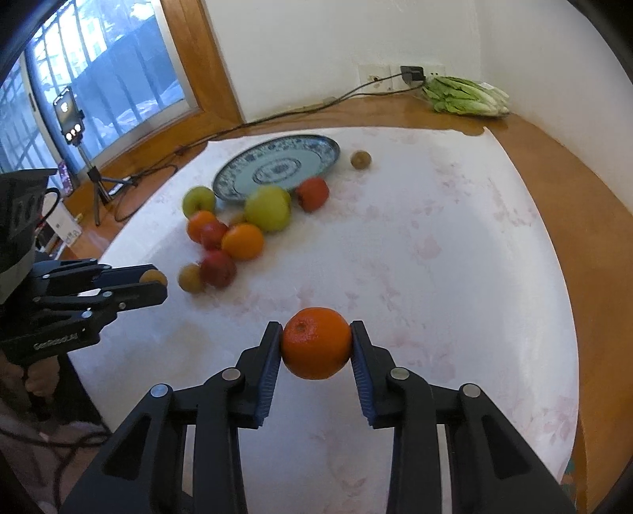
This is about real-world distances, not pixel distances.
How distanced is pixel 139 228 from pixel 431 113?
0.594 m

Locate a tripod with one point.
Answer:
[95,176]

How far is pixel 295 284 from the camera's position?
0.629ft

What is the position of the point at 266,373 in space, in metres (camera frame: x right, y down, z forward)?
(-0.018, 0.037, 0.078)

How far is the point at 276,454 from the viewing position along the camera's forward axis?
11.4 centimetres

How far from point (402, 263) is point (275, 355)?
4.98 inches

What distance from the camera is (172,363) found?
0.542 feet

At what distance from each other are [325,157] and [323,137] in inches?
1.83

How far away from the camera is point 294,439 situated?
119mm

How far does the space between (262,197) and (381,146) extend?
0.669 ft

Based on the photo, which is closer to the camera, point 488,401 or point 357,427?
point 488,401

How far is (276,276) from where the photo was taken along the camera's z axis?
0.659 ft

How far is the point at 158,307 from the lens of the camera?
0.205 metres

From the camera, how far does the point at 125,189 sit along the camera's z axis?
50.7 cm

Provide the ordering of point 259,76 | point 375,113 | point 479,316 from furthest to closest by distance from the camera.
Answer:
point 259,76 → point 375,113 → point 479,316

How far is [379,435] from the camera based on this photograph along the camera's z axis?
0.112 m

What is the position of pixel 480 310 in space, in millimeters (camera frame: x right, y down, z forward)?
(115, 31, 143)

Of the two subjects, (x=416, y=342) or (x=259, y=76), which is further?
(x=259, y=76)

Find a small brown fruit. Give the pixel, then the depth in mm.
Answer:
(361,159), 267 mm
